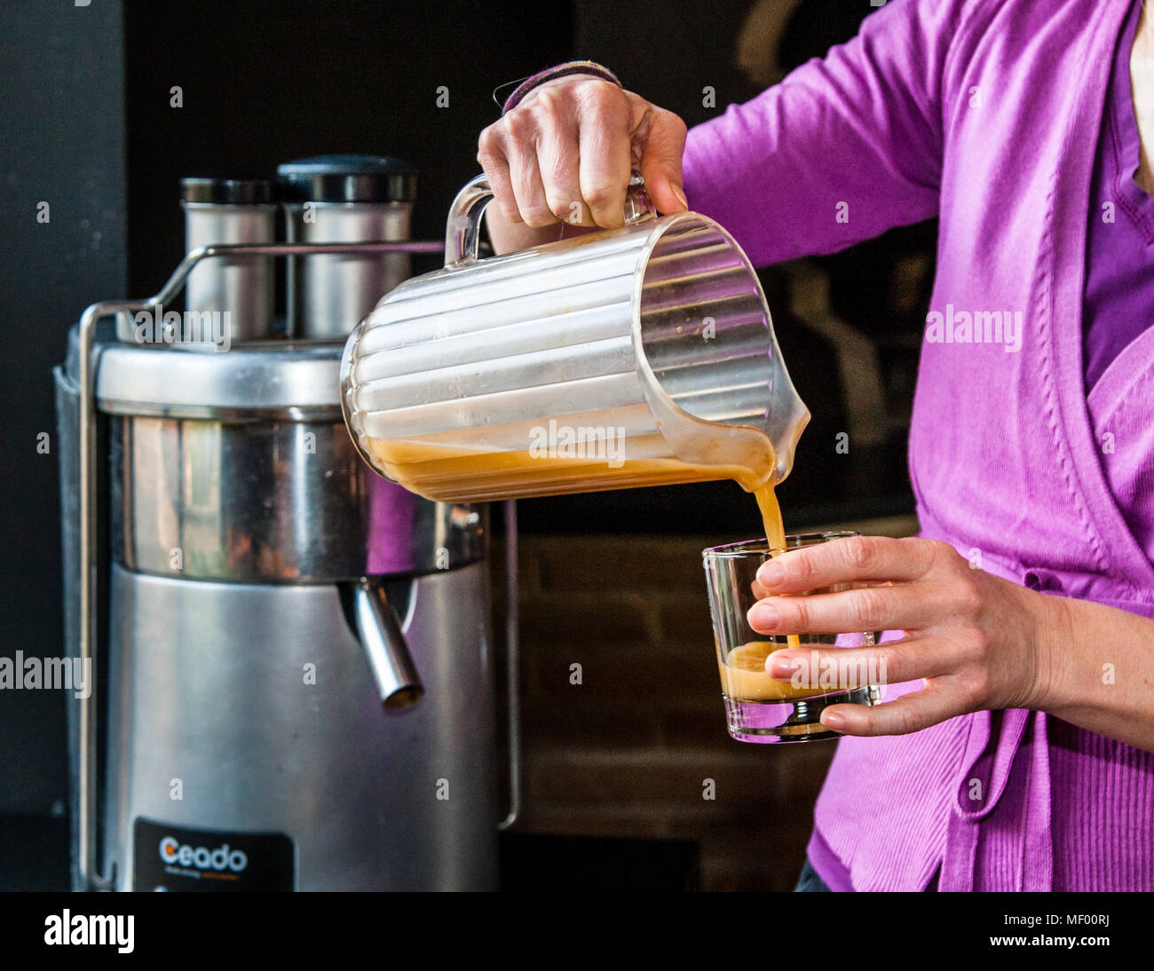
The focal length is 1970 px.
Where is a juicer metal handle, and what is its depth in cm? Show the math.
Pixel: (90, 504)
Endpoints: (81, 887), (210, 246)
Size in the image = sqrt((210 - 81)**2 + (887 - 246)**2) = 654 px
Real size ~ 38.2 cm
Distance = focal length * real size / size in the image = 1970 * 38.2 / 654 = 115.1 cm
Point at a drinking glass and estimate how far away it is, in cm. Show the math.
Pixel: (750, 653)
Endpoints: (731, 544), (812, 740)
Size in the image = sqrt((812 - 731)**2 + (740 - 544)**2) = 212 px
Real size ~ 9.3 cm
Distance = focal length * real size / size in the image = 1970 * 9.3 / 212 = 86.4 cm
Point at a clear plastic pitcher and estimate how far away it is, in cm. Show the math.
Pixel: (573, 363)
Endpoints: (342, 377), (778, 353)
Size in the image = sqrt((778 - 342)**2 + (377 - 353)**2) = 437 px
Real size ~ 19.4 cm
Distance = focal length * real size / size in the image = 1970 * 19.4 / 437 = 87.5 cm
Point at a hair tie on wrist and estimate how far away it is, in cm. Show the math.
Pixel: (554, 75)
Endpoints: (494, 92), (606, 67)
Size in the image = sqrt((606 - 494)**2 + (92 - 67)**2) = 115 px
Real size ~ 5.4 cm
Distance = focal length * real size / size in the image = 1970 * 5.4 / 115 = 92.5 cm
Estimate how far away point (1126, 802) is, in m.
0.956
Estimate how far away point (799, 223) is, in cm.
112.6
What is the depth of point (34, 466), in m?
1.412
